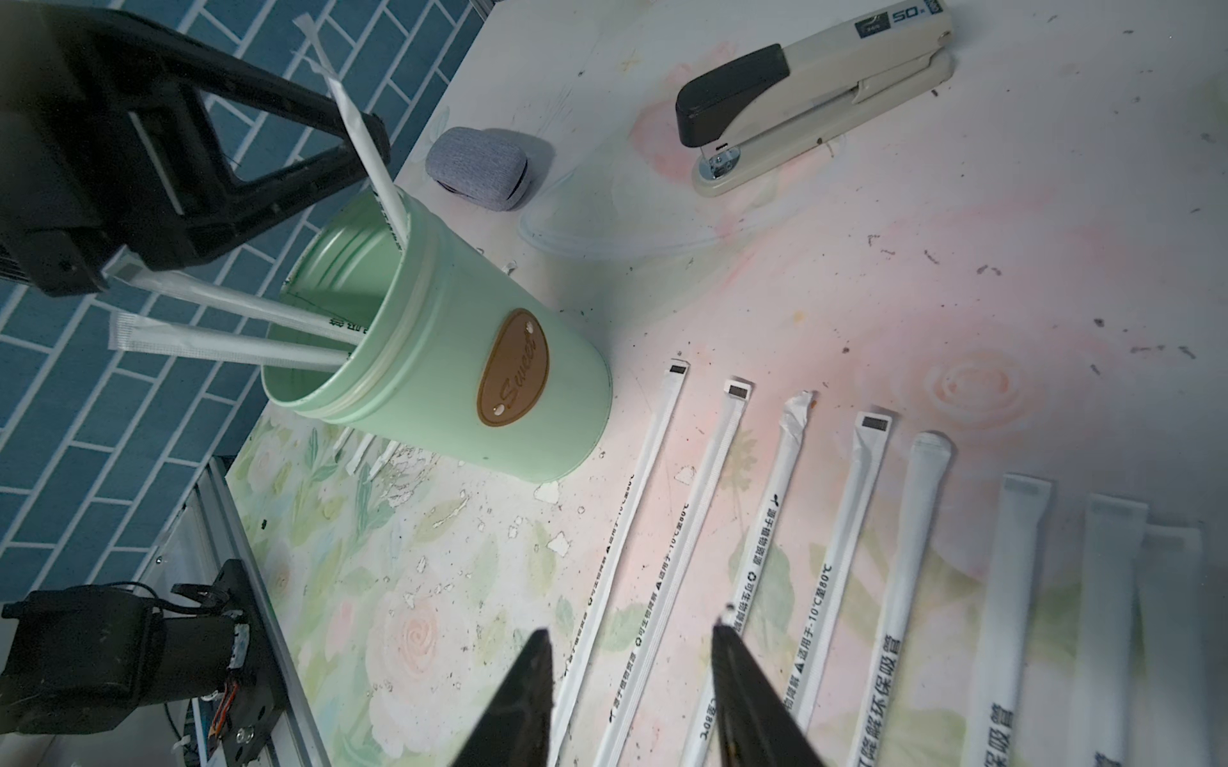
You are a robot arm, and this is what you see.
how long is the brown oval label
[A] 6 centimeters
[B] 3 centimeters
[A] 6 centimeters
